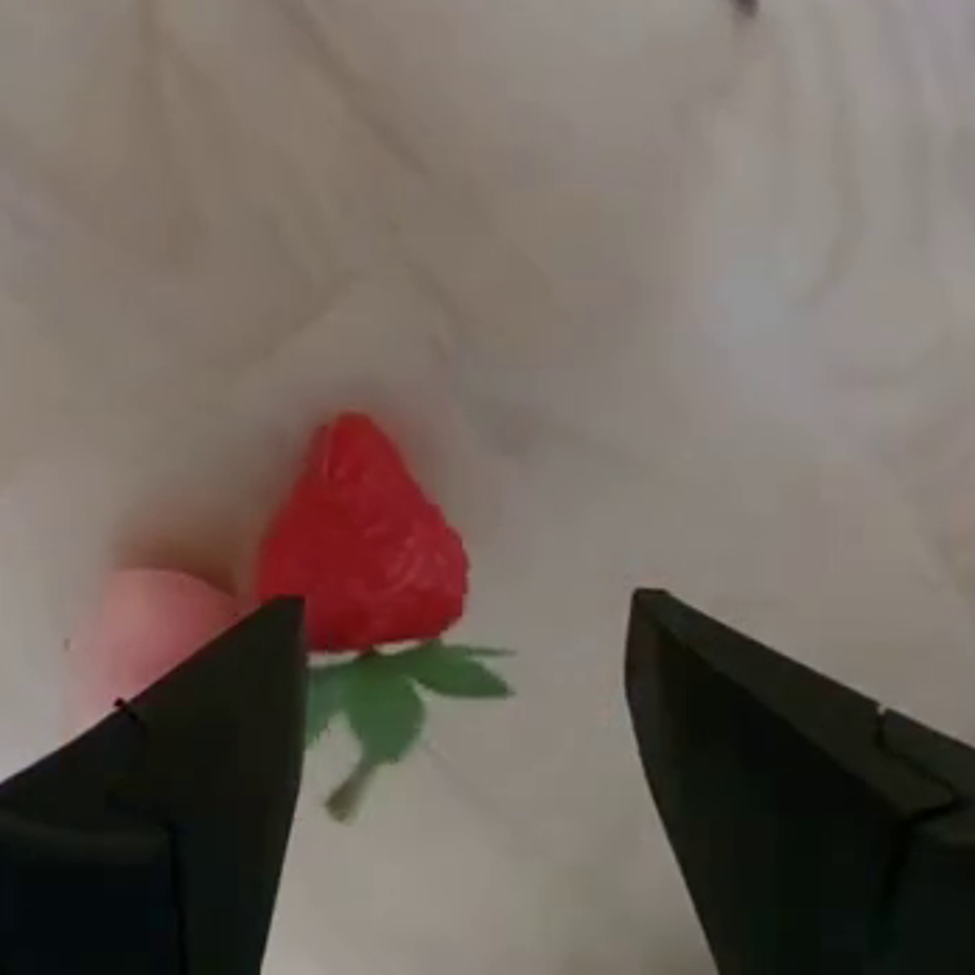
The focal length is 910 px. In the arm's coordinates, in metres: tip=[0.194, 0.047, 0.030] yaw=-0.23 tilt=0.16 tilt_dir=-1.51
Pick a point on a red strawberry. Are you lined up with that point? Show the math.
Red strawberry: at (362, 553)
Where the gripper would land: (433, 479)
Offset right in the image ~ -0.011 m
Offset up in the image ~ -0.006 m
Image right, in the arm's axes = (cos(yaw), sin(yaw)) = (cos(-0.23), sin(-0.23)) = (0.974, -0.228)
Image up, in the arm's axes = (-sin(yaw), cos(yaw)) = (0.228, 0.974)
Move = offset right * image right + offset up * image up = -0.011 * (0.974, -0.228) + (-0.006) * (0.228, 0.974) = (-0.012, -0.003) m
Goal = tip + move = (0.194, 0.047) + (-0.012, -0.003) = (0.182, 0.044) m
Length of the move = sqrt((-0.012)**2 + (-0.003)**2) = 0.012 m
Lined up (within 0.02 m)? 0.012 < 0.02, so yes
